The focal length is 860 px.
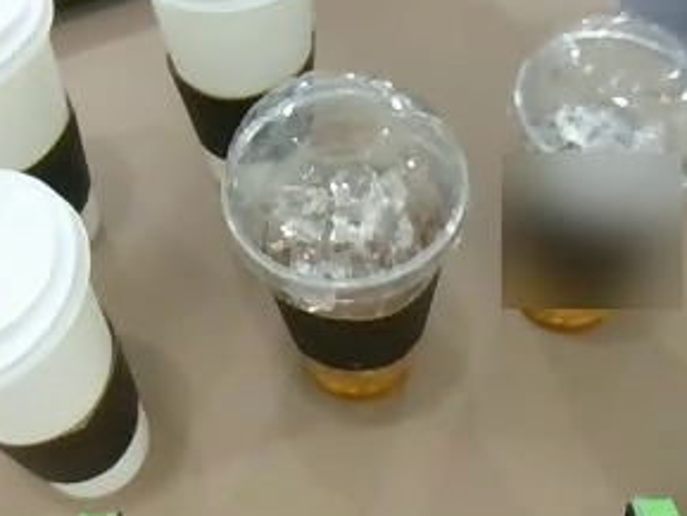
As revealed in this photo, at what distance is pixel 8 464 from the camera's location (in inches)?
16.30

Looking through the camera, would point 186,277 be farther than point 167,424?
Yes

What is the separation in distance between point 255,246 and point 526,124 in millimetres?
116

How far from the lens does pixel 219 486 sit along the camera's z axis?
0.405 metres

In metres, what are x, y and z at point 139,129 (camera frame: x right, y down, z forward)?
(-0.130, -0.080, 0.529)

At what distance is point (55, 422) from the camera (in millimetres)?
320

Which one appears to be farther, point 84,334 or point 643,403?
point 643,403

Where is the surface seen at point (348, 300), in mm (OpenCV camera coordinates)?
(1, 15, 308)

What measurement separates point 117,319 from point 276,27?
7.05 inches

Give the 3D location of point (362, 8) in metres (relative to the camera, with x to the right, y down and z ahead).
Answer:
(0.010, -0.173, 0.582)

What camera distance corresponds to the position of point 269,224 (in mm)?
295

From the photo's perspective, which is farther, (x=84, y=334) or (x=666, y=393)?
(x=666, y=393)

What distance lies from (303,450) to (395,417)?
1.91 inches

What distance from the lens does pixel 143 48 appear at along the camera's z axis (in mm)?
570

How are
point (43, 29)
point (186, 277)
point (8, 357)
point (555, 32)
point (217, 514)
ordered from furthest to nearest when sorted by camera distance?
1. point (555, 32)
2. point (186, 277)
3. point (217, 514)
4. point (43, 29)
5. point (8, 357)

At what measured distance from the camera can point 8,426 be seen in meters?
0.305

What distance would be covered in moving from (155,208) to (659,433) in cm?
30.6

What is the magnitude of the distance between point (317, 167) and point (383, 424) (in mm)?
175

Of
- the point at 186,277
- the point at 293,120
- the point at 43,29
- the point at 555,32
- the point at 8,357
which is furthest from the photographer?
the point at 555,32

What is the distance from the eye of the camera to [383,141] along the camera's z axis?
28.7 cm

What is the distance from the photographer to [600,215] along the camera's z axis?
1.105ft

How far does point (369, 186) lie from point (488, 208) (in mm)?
213

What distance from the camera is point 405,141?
0.290 metres
